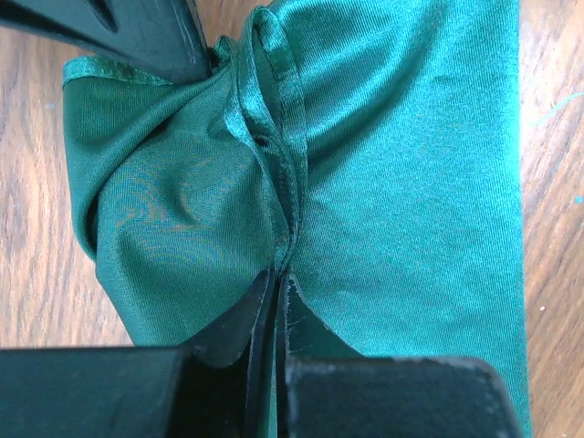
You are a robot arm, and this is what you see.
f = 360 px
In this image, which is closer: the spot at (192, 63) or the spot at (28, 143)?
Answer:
the spot at (192, 63)
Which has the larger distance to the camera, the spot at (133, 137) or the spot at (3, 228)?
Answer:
the spot at (3, 228)
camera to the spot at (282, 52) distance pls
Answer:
~12.6 cm
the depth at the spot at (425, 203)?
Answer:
~13.8 cm
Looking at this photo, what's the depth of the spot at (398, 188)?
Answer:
~13.8 cm
